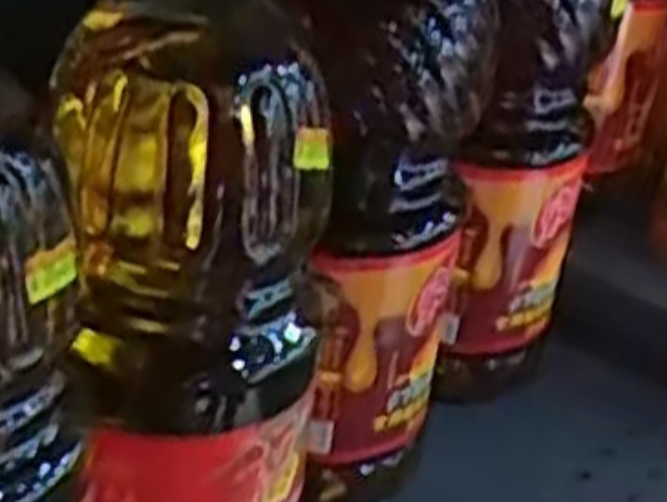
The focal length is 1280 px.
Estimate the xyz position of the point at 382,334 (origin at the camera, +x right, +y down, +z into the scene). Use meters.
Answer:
(0.020, 0.035, 0.530)

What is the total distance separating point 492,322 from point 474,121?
163mm

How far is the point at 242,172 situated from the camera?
397 millimetres

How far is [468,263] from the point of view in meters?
0.61

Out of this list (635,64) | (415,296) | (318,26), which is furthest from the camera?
(635,64)

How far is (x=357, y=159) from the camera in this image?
0.49 m

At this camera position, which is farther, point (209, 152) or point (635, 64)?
point (635, 64)

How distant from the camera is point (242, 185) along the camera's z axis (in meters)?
0.40

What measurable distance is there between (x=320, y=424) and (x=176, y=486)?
0.370ft

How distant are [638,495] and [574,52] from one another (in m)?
0.21

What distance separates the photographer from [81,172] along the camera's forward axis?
0.41 metres

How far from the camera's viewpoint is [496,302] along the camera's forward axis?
630 millimetres

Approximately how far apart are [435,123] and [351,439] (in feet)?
0.47

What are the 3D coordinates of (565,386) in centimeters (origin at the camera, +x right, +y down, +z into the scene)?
(11.7, 6.8, 64.8)

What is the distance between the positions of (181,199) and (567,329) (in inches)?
12.27

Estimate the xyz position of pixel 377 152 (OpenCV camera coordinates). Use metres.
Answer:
(0.017, -0.037, 0.491)

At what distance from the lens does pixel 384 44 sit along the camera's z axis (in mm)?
462

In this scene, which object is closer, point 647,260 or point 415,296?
point 415,296

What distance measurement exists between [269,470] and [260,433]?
0.68 inches

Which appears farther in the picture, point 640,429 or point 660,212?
point 660,212

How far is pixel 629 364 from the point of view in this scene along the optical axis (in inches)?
25.43

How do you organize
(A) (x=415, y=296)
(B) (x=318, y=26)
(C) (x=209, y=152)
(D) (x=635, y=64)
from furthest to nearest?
1. (D) (x=635, y=64)
2. (A) (x=415, y=296)
3. (B) (x=318, y=26)
4. (C) (x=209, y=152)

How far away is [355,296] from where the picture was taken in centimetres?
51.2
